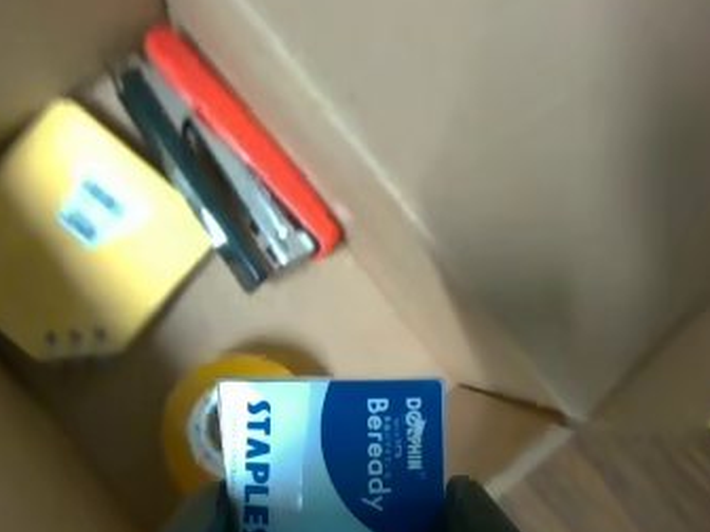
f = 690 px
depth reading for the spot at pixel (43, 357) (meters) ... 0.240
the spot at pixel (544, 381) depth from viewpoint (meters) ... 0.177
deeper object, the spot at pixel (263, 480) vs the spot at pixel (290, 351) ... spot at pixel (290, 351)
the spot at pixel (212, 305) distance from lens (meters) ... 0.261
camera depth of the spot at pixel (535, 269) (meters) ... 0.180
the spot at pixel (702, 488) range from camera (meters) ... 0.280
